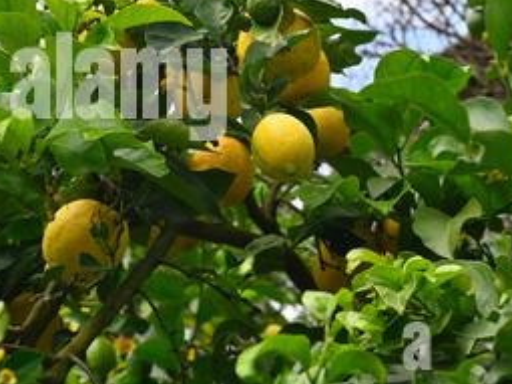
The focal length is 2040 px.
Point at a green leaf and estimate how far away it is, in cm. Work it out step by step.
Position in the image: (424, 99)
Edge pixels: (378, 81), (468, 119)
Apparent size = sqrt((468 - 378)^2 + (119 - 81)^2) = 98 px
Physical size: about 8.3 cm
Depth = focal length * physical size / apparent size = 2040 * 8.3 / 98 = 172.8 cm
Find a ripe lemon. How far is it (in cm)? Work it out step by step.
Position in the image: (85, 236)
Edge pixels: (43, 248), (125, 226)
Apparent size = sqrt((125 - 43)^2 + (248 - 226)^2) = 85 px
Physical size: about 7.2 cm
Depth = focal length * physical size / apparent size = 2040 * 7.2 / 85 = 172.8 cm
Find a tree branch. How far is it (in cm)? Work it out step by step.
Position in the image: (111, 306)
Edge pixels: (49, 382), (175, 232)
Apparent size = sqrt((175 - 49)^2 + (382 - 232)^2) = 196 px
Physical size: about 16.7 cm
Depth = focal length * physical size / apparent size = 2040 * 16.7 / 196 = 173.8 cm
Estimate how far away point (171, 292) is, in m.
2.254
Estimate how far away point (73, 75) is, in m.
1.664
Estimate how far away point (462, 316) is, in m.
1.619
